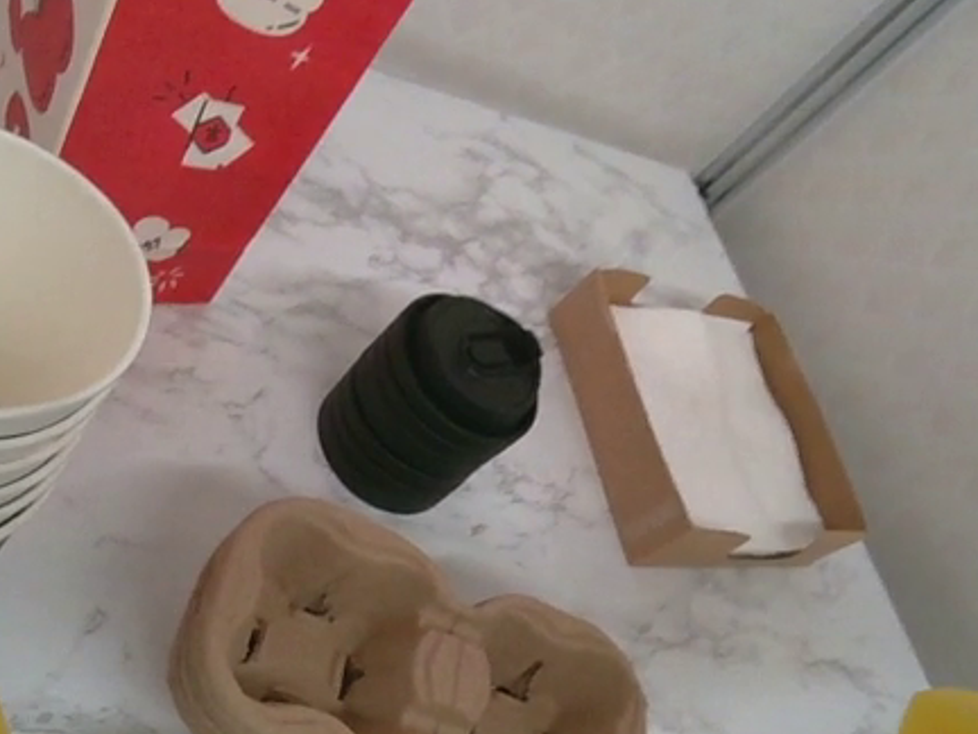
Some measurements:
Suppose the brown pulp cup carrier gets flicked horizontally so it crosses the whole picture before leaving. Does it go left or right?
right
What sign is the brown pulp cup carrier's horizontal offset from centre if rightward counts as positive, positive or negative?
negative
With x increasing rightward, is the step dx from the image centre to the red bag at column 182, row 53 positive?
no
